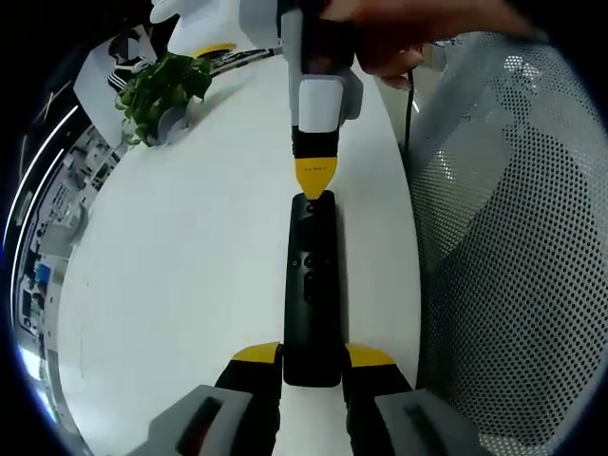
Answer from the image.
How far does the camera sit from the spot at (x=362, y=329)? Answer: about 12.6 centimeters
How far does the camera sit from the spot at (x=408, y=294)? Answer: about 13.1 centimeters
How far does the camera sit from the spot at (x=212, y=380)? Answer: about 12.2 centimeters
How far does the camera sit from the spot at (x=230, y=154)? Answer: about 25.7 centimeters
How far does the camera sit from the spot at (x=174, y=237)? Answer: about 20.1 centimeters
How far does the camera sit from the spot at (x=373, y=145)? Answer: about 21.0 centimeters
